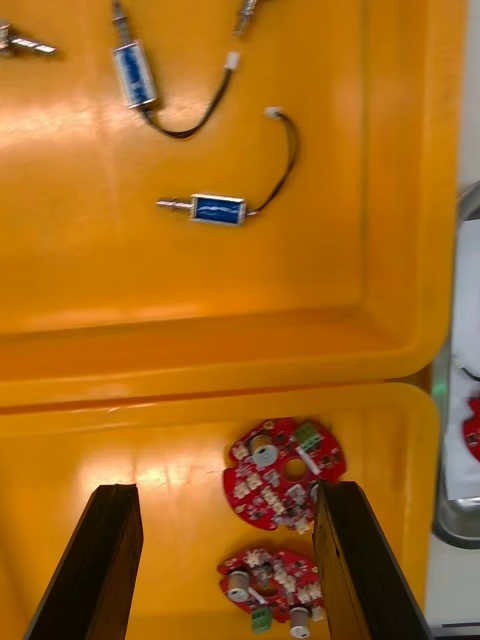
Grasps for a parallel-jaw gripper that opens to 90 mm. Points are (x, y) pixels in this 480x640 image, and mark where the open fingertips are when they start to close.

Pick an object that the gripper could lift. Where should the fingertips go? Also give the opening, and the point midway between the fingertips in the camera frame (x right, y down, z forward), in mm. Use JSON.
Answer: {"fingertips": [[207, 62], [252, 80]], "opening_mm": 27, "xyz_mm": [0, -132, 216]}

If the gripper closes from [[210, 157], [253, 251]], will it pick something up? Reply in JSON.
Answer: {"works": true}

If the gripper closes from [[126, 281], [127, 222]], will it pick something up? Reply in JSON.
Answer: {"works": false, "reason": "misses"}

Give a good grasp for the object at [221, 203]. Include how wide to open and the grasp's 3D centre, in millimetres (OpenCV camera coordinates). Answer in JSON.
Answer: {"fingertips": [[199, 239], [203, 175]], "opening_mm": 37, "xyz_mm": [-17, -62, 237]}

